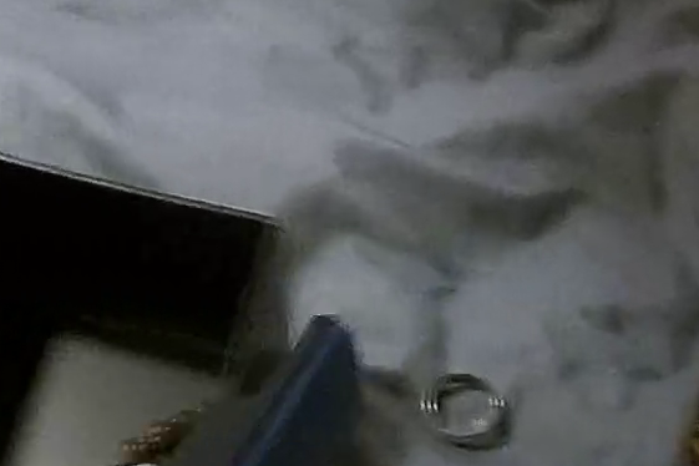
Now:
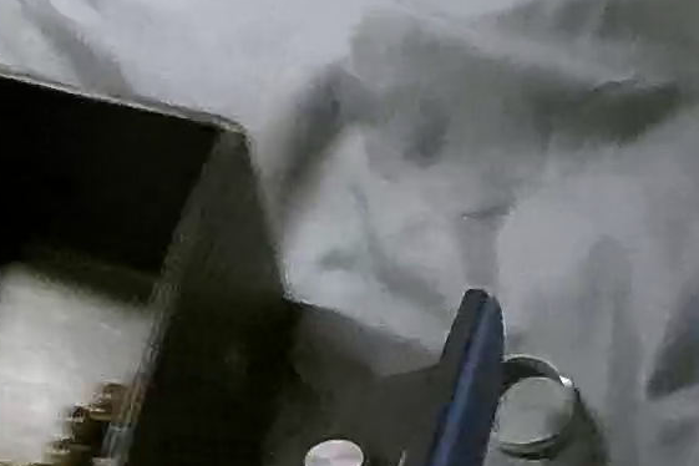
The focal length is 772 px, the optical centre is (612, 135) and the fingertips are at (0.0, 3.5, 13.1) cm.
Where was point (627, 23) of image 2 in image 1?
[538, 144]
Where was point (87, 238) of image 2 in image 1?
[134, 312]
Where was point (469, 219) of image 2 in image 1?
[424, 296]
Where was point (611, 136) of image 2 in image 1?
[526, 230]
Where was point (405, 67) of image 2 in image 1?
[377, 182]
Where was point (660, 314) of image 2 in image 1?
[562, 359]
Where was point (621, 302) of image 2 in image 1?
[533, 352]
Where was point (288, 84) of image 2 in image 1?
[287, 192]
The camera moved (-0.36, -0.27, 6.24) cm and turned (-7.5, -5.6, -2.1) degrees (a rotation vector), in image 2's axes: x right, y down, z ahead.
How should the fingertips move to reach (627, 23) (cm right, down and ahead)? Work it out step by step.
Same point in image 1: (538, 144)
Lens distortion: too large to triangulate
Depth by eye ~ 19.5 cm
Right of the camera = (x - centre x) * depth / focal length = (627 - 612) * 19.5 / 772 = 0.4 cm
Down from the camera = (y - centre y) * depth / focal length = (23 - 135) * 19.5 / 772 = -2.8 cm
Offset = (right, down, depth) - fingertips = (0.4, -2.8, 19.5) - (0.0, 3.5, 13.1) = (0.4, -6.3, 6.4) cm
Between the fingers? no
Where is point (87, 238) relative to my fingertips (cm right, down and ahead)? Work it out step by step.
Same point in image 1: (134, 312)
Lens distortion: large, but it has little effect on this depth
Corrected for the turn = (134, 312) rotated by (7.5, 5.6, 2.1) degrees = (237, 187)
Disparity in x = 237 - 87 = 150 px
Pixels from centre = 237 - 612 = -375 px
Depth = (focal length * move right - pixels from centre * move ahead) / disparity = (772 * (-0.36) - (-375) * 6.24) / 150 = (-277.92 - (-2340)) / 150 = 2062.08 / 150 = 13.7 cm
Right of the camera ~ -11.3 cm
Down from the camera ~ 2.2 cm
Offset = (right, down, depth) - fingertips = (-11.3, 2.2, 13.7) - (0.0, 3.5, 13.1) = (-11.3, -1.3, 0.6) cm
Between the fingers? no
